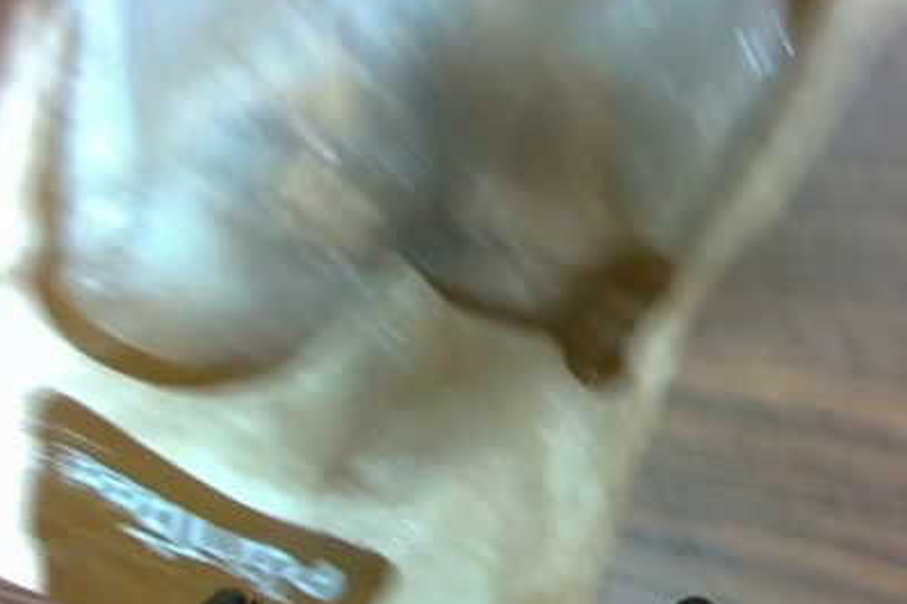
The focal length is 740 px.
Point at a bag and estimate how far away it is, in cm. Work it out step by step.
Position in the image: (368, 185)
Edges: (10, 23), (674, 375)
Apparent size = √((674 - 10)² + (375 - 23)²) = 752 px
True size ≈ 14.3 cm
Distance from the camera = focal length · true size / apparent size = 740 · 14.3 / 752 = 14.1 cm
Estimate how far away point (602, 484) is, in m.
0.145
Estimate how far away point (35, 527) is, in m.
0.175
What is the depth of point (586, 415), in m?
0.141
